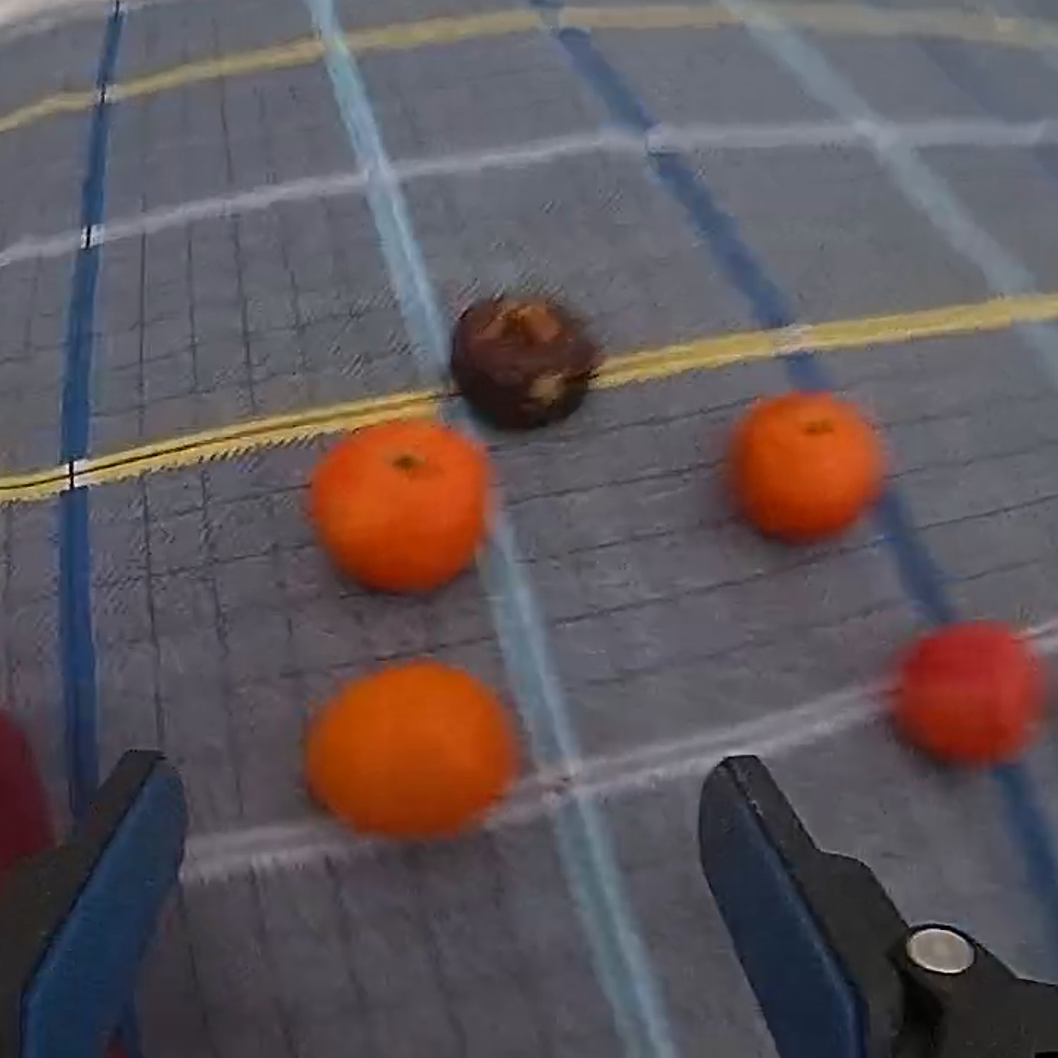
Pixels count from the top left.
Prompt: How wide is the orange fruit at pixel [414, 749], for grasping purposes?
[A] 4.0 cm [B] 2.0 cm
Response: [A]

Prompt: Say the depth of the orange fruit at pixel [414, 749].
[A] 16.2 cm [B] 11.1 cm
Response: [A]

